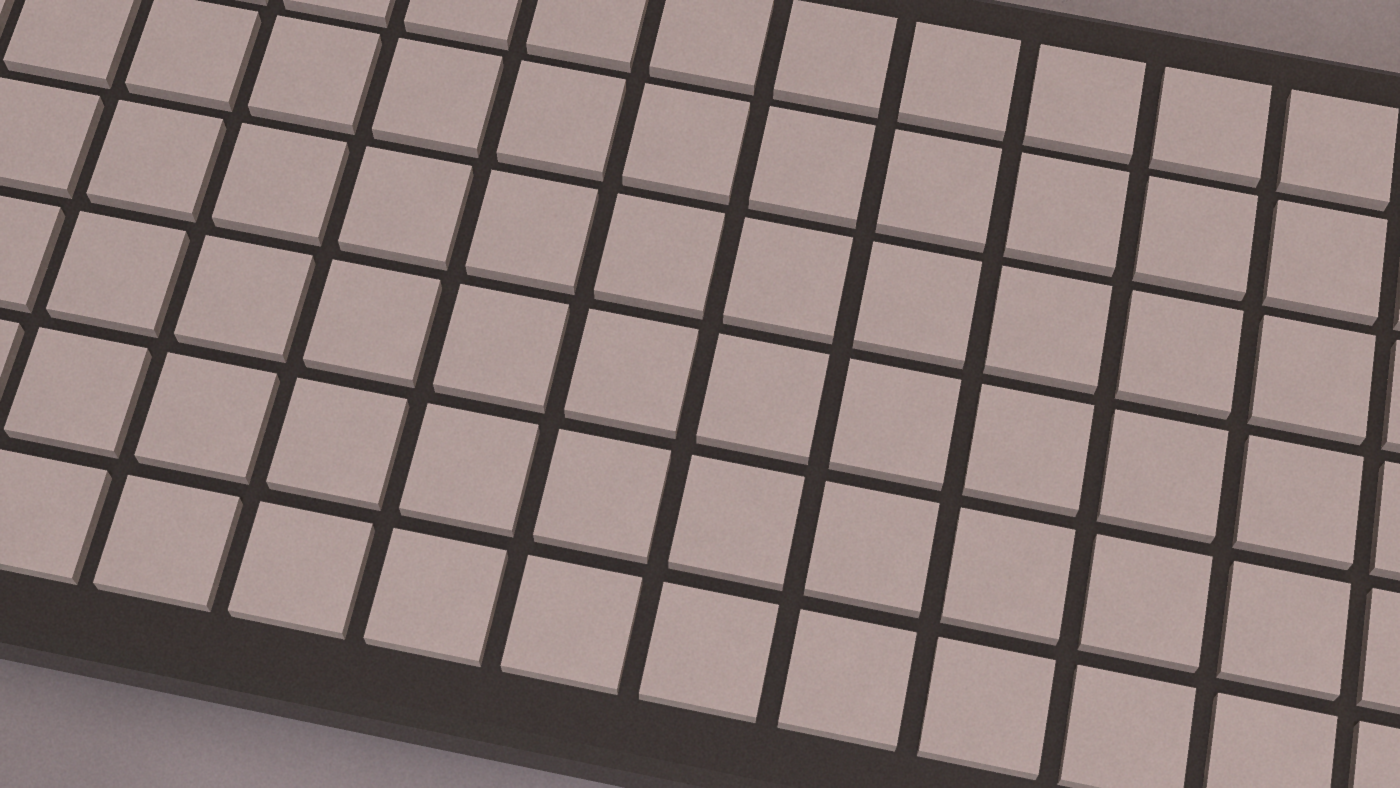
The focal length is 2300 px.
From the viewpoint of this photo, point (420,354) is 327 millimetres away.
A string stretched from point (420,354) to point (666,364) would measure 35 millimetres.
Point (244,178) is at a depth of 337 millimetres.
